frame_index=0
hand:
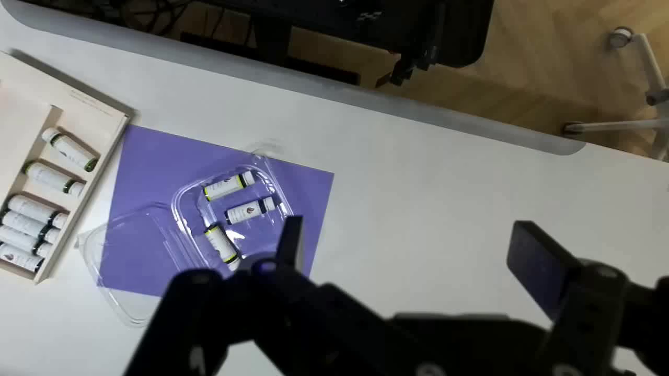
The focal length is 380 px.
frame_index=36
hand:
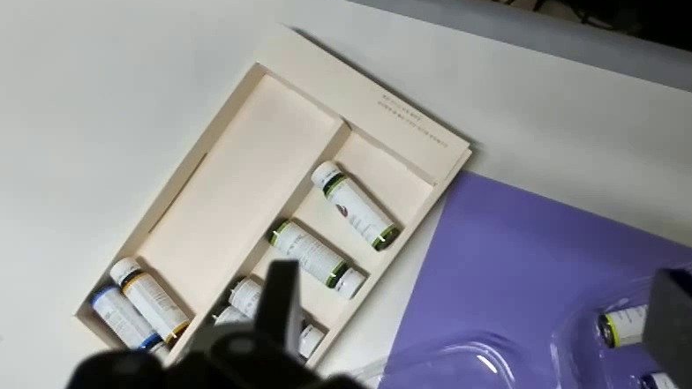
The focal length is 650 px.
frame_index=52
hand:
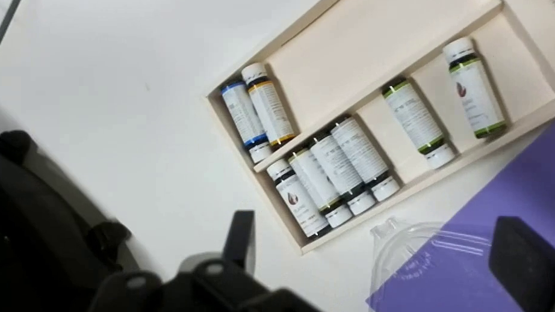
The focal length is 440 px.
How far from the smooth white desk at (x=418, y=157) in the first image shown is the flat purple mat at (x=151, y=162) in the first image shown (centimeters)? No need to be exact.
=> about 44cm
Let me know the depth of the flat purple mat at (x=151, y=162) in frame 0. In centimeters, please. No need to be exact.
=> about 60cm
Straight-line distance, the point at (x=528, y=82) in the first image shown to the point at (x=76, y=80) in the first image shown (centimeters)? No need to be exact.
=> about 153cm
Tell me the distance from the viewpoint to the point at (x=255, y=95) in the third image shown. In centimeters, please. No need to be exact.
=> about 41cm
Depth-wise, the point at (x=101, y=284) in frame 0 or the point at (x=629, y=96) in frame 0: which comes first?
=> the point at (x=101, y=284) in frame 0
